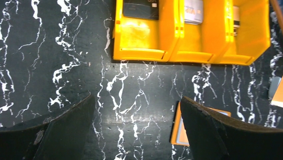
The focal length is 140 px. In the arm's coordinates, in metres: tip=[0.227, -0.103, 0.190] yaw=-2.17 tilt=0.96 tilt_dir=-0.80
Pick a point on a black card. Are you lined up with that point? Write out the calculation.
Black card: pixel (140, 8)
Where the gripper would land if lowered straight down: (115, 93)
Error right in the image ~ 0.054 m
Error up in the image ~ 0.198 m
Image right, in the arm's axes = (cos(yaw), sin(yaw)) = (cos(-2.17), sin(-2.17)) = (-0.564, -0.826)
Image up, in the arm's axes = (-sin(yaw), cos(yaw)) = (0.826, -0.564)
Move = error right * image right + error up * image up = 0.054 * (-0.564, -0.826) + 0.198 * (0.826, -0.564) = (0.133, -0.156) m
Goal = tip + move = (0.227, -0.103) + (0.133, -0.156) = (0.360, -0.259) m
Distance to move = sqrt(0.133**2 + (-0.156)**2) = 0.205 m
Lined up (within 0.02 m)? 0.205 >= 0.02, so no
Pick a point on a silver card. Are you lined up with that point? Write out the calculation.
Silver card: pixel (193, 10)
Where the gripper would land if lowered straight down: (115, 93)
Error right in the image ~ 0.191 m
Error up in the image ~ 0.208 m
Image right, in the arm's axes = (cos(yaw), sin(yaw)) = (cos(-2.17), sin(-2.17)) = (-0.564, -0.826)
Image up, in the arm's axes = (-sin(yaw), cos(yaw)) = (0.826, -0.564)
Move = error right * image right + error up * image up = 0.191 * (-0.564, -0.826) + 0.208 * (0.826, -0.564) = (0.064, -0.275) m
Goal = tip + move = (0.227, -0.103) + (0.064, -0.275) = (0.291, -0.378) m
Distance to move = sqrt(0.064**2 + (-0.275)**2) = 0.282 m
Lined up (within 0.02 m)? 0.282 >= 0.02, so no
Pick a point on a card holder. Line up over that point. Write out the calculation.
Card holder: pixel (176, 130)
Where the gripper would land if lowered straight down: (115, 93)
Error right in the image ~ 0.148 m
Error up in the image ~ -0.090 m
Image right, in the arm's axes = (cos(yaw), sin(yaw)) = (cos(-2.17), sin(-2.17)) = (-0.564, -0.826)
Image up, in the arm's axes = (-sin(yaw), cos(yaw)) = (0.826, -0.564)
Move = error right * image right + error up * image up = 0.148 * (-0.564, -0.826) + (-0.090) * (0.826, -0.564) = (-0.158, -0.071) m
Goal = tip + move = (0.227, -0.103) + (-0.158, -0.071) = (0.069, -0.174) m
Distance to move = sqrt((-0.158)**2 + (-0.071)**2) = 0.173 m
Lined up already (within 0.02 m)? 0.173 >= 0.02, so no
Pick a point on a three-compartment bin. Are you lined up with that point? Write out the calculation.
Three-compartment bin: pixel (147, 50)
Where the gripper would land if lowered straight down: (115, 93)
Error right in the image ~ 0.057 m
Error up in the image ~ 0.089 m
Image right, in the arm's axes = (cos(yaw), sin(yaw)) = (cos(-2.17), sin(-2.17)) = (-0.564, -0.826)
Image up, in the arm's axes = (-sin(yaw), cos(yaw)) = (0.826, -0.564)
Move = error right * image right + error up * image up = 0.057 * (-0.564, -0.826) + 0.089 * (0.826, -0.564) = (0.041, -0.097) m
Goal = tip + move = (0.227, -0.103) + (0.041, -0.097) = (0.268, -0.200) m
Distance to move = sqrt(0.041**2 + (-0.097)**2) = 0.105 m
Lined up (within 0.02 m)? 0.105 >= 0.02, so no
